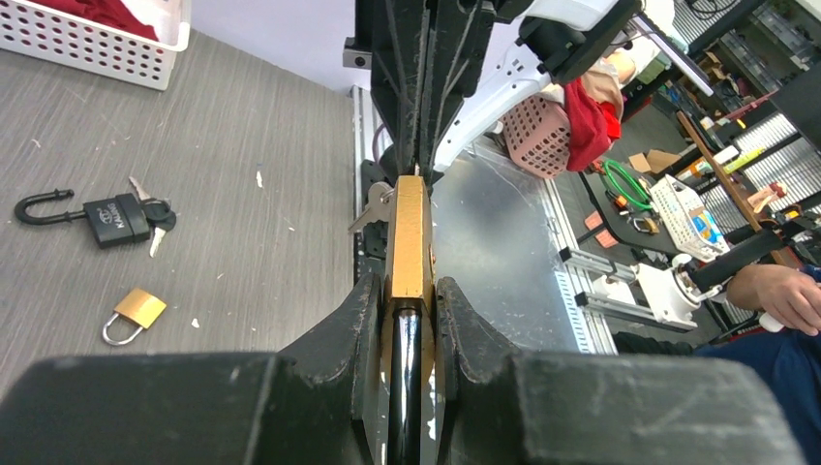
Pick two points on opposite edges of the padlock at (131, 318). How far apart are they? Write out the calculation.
Physical size ≈ 3.4 cm
Edge pixels: (118, 305), (142, 329)
Size in the image = √((142 - 118)² + (329 - 305)²) = 34 px
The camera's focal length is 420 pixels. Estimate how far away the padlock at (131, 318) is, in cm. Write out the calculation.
Distance from the camera = focal length × physical size / size in the image = 420 × 3.4 / 34 = 42.0 cm
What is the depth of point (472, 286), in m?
0.731
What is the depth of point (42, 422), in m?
0.031
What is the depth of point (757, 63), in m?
3.829
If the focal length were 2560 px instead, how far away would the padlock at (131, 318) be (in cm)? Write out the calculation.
Distance from the camera = focal length × physical size / size in the image = 2560 × 3.4 / 34 = 256.0 cm
